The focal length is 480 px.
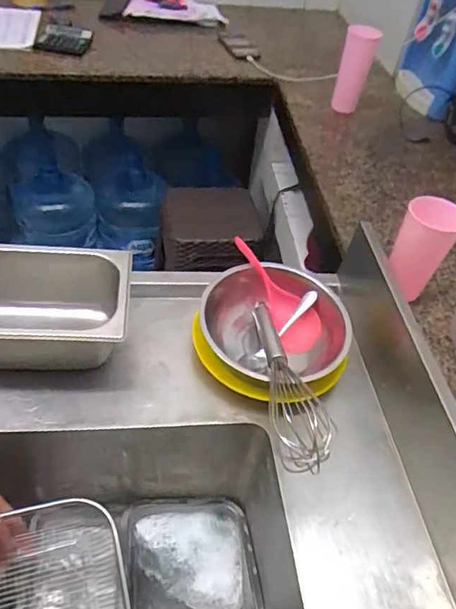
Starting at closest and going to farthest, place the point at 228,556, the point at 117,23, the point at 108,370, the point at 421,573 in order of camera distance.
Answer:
the point at 421,573, the point at 108,370, the point at 228,556, the point at 117,23

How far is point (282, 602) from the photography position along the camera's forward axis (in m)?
0.650

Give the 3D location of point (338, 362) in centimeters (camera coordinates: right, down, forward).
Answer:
(14.1, 7.4, 61.4)

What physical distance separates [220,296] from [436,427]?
0.343 meters

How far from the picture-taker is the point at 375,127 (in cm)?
119.1

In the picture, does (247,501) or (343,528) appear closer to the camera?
(343,528)

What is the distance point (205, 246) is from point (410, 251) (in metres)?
0.749

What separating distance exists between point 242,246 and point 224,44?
3.542ft

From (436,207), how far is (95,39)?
113.6 cm

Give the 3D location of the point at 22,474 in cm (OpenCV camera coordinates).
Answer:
(-28.0, 23.1, 64.3)

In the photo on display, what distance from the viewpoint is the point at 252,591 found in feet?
2.185

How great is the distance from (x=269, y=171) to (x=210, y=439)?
1.113 m

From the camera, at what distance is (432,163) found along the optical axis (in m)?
1.151

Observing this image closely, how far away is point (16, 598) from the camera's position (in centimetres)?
61.9

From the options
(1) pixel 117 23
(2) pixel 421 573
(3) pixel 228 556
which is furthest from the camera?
(1) pixel 117 23

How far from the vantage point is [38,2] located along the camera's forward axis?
165.0cm

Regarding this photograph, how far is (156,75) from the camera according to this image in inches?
51.99

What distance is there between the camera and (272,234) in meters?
1.425

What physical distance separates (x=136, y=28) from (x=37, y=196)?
618mm

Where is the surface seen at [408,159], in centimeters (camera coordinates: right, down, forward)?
(41.3, -32.8, 113.7)

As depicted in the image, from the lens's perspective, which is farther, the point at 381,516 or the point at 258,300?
the point at 258,300

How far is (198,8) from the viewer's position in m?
1.737

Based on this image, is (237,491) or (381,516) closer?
(381,516)
